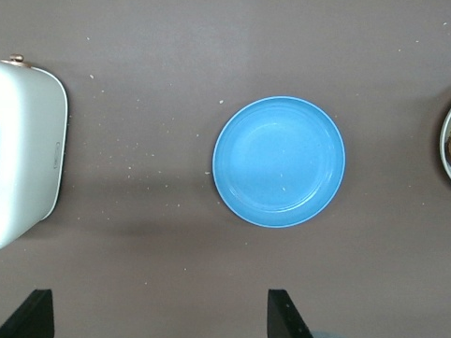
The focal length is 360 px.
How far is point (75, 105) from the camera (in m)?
0.545
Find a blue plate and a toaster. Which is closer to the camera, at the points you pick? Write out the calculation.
Blue plate: at (280, 153), depth ≈ 55.3 cm
Toaster: at (6, 105), depth ≈ 38.5 cm
Depths: 38.5 < 55.3
Closer to the camera: toaster
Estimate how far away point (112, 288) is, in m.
0.589
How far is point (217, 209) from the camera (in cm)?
57.3
